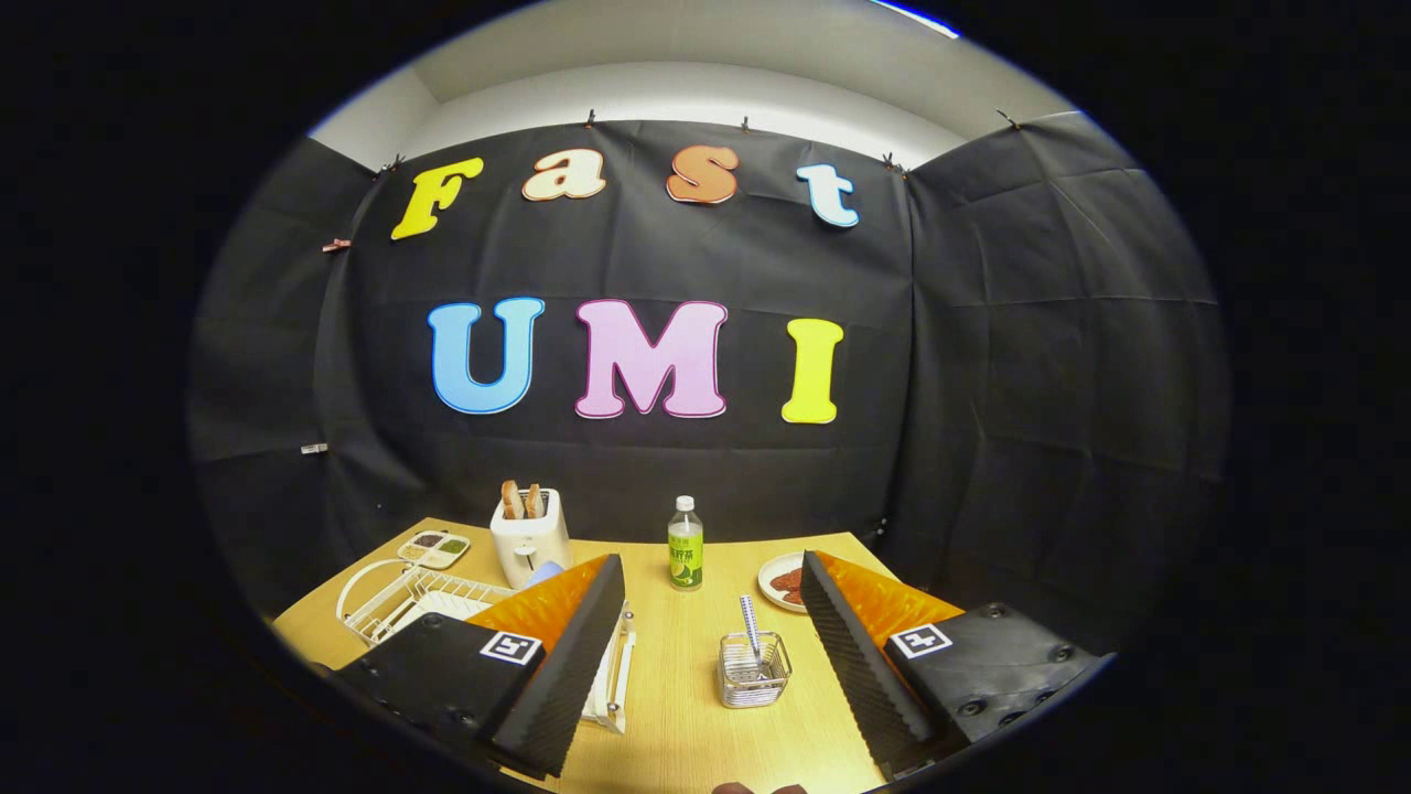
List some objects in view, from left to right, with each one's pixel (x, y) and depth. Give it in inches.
- blue letter U: [452, 324]; 27.7 in
- bread slice: [512, 503]; 21.8 in
- white toaster: [523, 546]; 19.1 in
- green plastic bottle: [685, 529]; 21.9 in
- purple letter M: [686, 350]; 32.4 in
- yellow letter I: [816, 340]; 35.0 in

